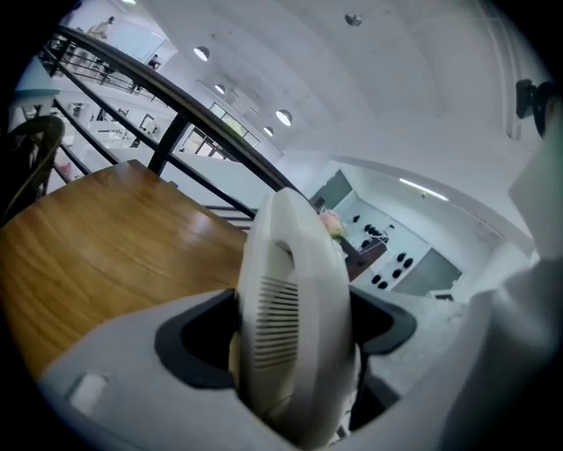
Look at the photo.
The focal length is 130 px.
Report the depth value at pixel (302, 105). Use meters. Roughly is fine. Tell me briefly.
Close to 3.3 m.

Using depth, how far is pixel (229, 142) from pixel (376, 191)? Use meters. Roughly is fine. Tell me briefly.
4.6 m or so.

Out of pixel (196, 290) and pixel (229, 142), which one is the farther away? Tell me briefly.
Pixel (229, 142) sits farther back.

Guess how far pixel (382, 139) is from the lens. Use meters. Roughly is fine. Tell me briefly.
1.8 m from the camera.

